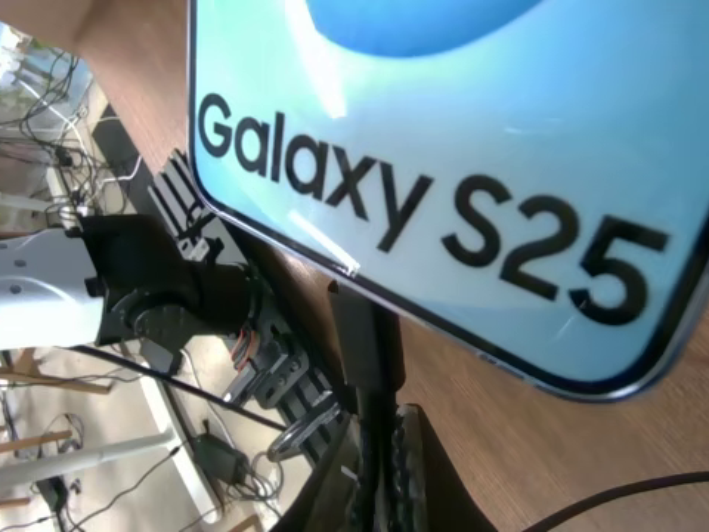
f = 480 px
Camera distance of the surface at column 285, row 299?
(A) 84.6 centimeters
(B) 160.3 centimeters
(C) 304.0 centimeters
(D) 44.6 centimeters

(D) 44.6 centimeters

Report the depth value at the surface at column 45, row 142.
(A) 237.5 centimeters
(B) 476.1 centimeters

(A) 237.5 centimeters

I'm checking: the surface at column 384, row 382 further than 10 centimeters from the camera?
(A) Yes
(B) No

(B) No

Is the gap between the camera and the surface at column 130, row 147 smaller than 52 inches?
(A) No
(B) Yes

(A) No

